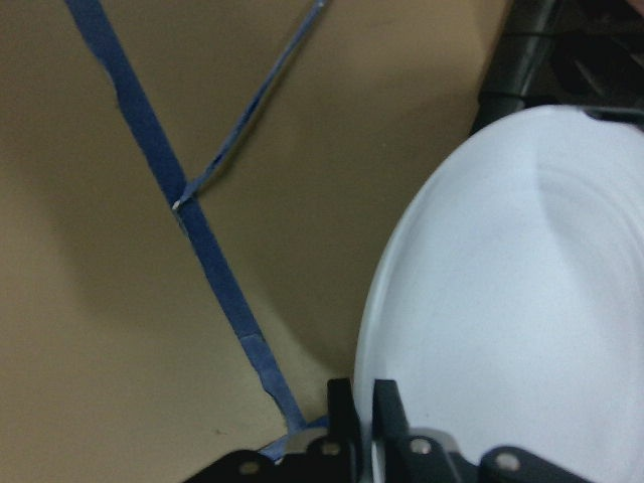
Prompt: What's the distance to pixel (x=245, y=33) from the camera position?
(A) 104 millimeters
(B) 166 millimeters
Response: (B) 166 millimeters

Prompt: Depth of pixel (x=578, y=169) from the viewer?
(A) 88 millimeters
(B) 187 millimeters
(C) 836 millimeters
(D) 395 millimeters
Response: (B) 187 millimeters

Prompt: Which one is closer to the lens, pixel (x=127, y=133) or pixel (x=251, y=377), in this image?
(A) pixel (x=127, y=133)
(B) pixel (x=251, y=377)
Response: (A) pixel (x=127, y=133)

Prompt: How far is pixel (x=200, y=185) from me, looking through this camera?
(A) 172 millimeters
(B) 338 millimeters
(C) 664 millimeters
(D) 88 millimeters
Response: (A) 172 millimeters

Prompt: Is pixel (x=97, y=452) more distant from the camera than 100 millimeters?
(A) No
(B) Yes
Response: (B) Yes

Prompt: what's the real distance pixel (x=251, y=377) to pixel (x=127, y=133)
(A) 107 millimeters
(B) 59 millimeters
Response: (A) 107 millimeters

